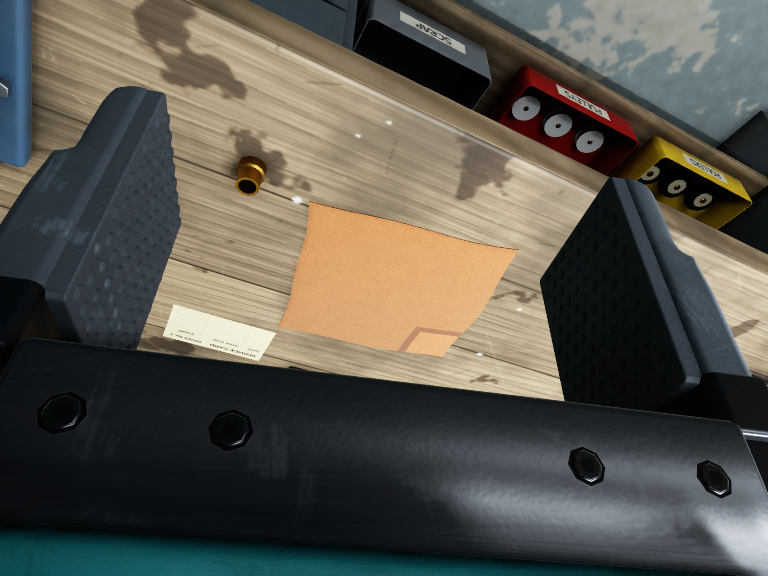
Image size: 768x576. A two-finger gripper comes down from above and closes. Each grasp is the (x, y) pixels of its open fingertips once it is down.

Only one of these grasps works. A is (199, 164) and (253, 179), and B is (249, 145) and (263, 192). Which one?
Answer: B

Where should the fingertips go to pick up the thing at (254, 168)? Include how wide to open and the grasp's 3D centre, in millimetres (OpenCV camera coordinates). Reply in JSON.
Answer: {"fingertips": [[224, 161], [277, 178]], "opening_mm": 47, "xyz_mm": [-117, -104, 486]}

